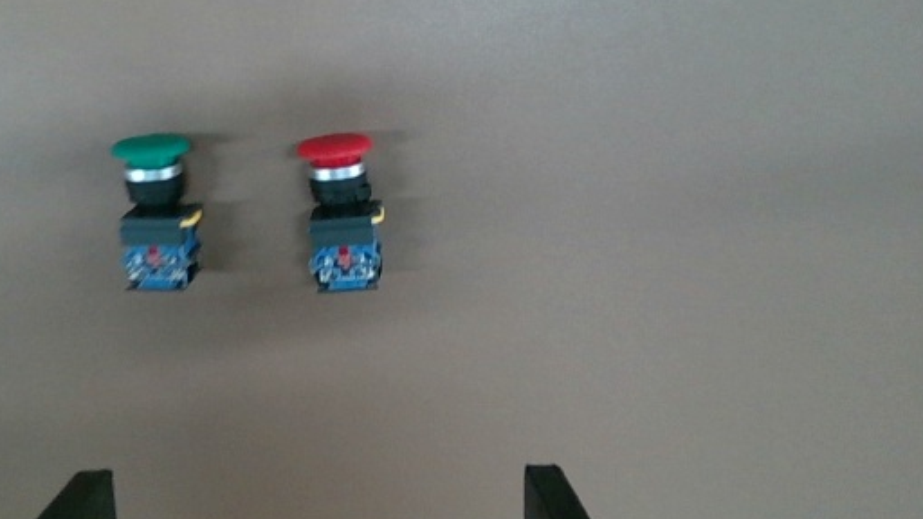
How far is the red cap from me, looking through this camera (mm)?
Approx. 344 millimeters.

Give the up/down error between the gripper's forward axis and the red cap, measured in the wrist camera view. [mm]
Up: 76 millimeters.

